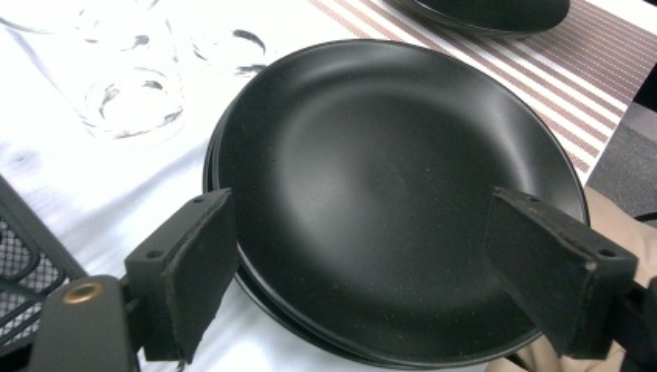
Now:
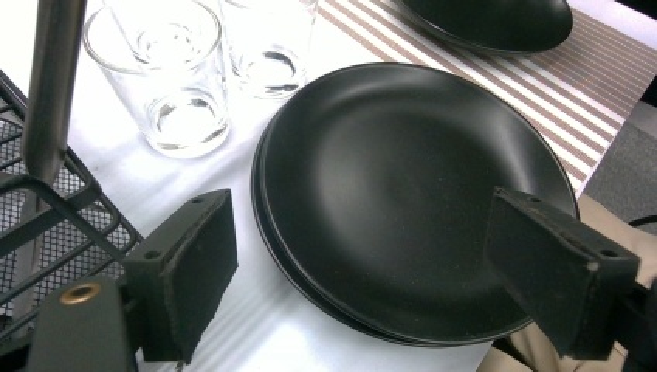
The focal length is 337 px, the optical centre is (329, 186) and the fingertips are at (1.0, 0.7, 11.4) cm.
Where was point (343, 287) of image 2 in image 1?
[307, 298]
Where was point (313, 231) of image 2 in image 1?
[276, 231]
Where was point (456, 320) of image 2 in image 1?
[447, 335]
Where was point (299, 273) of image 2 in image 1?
[257, 284]
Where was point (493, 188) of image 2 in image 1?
[492, 188]
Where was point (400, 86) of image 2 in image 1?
[381, 64]
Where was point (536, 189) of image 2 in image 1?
[537, 180]
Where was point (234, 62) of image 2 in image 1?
[195, 42]
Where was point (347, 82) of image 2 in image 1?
[321, 60]
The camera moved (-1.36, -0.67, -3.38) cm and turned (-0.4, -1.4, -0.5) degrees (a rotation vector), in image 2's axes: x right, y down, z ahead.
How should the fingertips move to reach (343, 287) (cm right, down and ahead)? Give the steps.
In image 1: (307, 298)
Lens distortion: small
Without the rotation = (307, 298) rotated by (0.4, 1.4, 0.5) degrees = (314, 295)
Parallax in x = 314 - 343 = -29 px
Pixels from centre = 314 - 329 = -15 px
Depth = (focal length · move right - pixels from centre · move ahead) / parallax = (337 · (-1.36) - (-15) · (-3.38)) / (-29) = (-458.32 - 50.7) / (-29) = -509.02 / (-29) = 17.6 cm
Right of the camera = (x - centre x) · depth / focal length = (343 - 329) · 17.6 / 337 = 0.7 cm
Down from the camera = (y - centre y) · depth / focal length = (287 - 186) · 17.6 / 337 = 5.3 cm
From the fingertips = (right, down, depth) - fingertips = (0.7, 5.3, 17.6) - (1.0, 0.7, 11.4) = (-0.3, 4.6, 6.2) cm
Is that point where the fingertips would close? no
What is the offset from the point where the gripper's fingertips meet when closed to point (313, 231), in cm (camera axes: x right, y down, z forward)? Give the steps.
In image 1: (276, 231)
Lens distortion: small
Without the rotation = (276, 231) rotated by (0.4, 1.4, 0.5) degrees = (284, 228)
Parallax in x = 284 - 313 = -29 px
Pixels from centre = 284 - 329 = -45 px
Depth = (focal length · move right - pixels from centre · move ahead) / parallax = (337 · (-1.36) - (-45) · (-3.38)) / (-29) = (-458.32 - 152.1) / (-29) = -610.42 / (-29) = 21.0 cm
Right of the camera = (x - centre x) · depth / focal length = (313 - 329) · 21.0 / 337 = -1.0 cm
Down from the camera = (y - centre y) · depth / focal length = (231 - 186) · 21.0 / 337 = 2.8 cm
From the fingertips = (right, down, depth) - fingertips = (-1.0, 2.8, 21.0) - (1.0, 0.7, 11.4) = (-2.0, 2.1, 9.6) cm
Is that point where the fingertips would close? no
